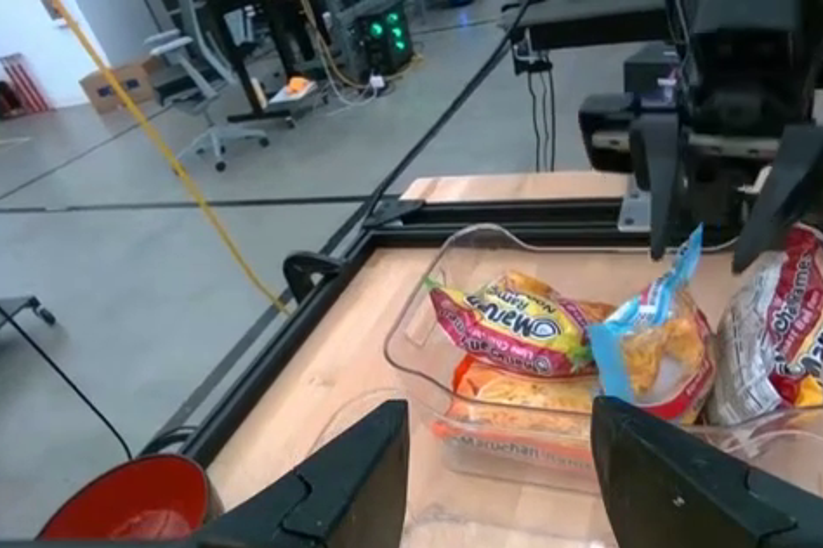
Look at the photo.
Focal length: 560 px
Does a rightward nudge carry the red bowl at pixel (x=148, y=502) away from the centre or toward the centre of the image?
toward the centre
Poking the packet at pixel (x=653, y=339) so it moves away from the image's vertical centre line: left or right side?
left
